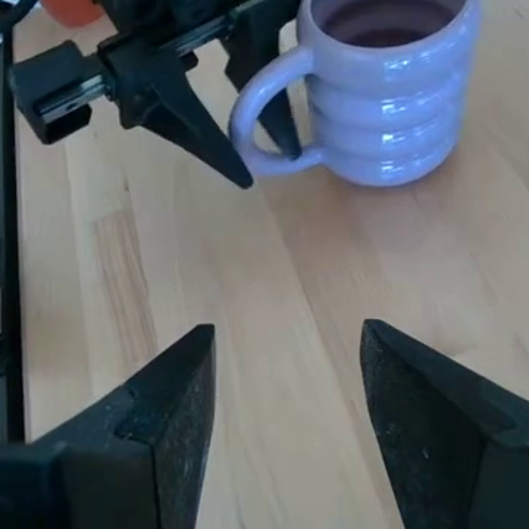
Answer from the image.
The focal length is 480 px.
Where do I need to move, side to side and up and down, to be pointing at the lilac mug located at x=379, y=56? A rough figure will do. right: 2 inches, then up: 3 inches
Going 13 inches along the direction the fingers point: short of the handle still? nope
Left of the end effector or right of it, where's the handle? right
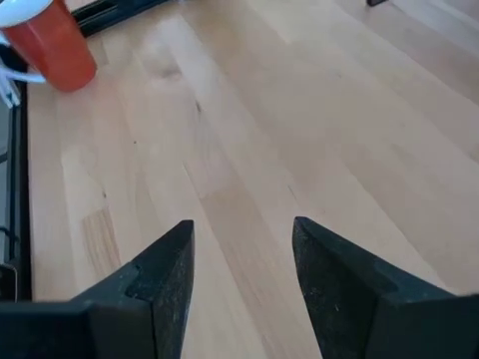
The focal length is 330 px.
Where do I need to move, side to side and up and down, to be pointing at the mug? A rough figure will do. left: 9 inches, then up: 4 inches
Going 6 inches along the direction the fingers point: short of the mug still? yep
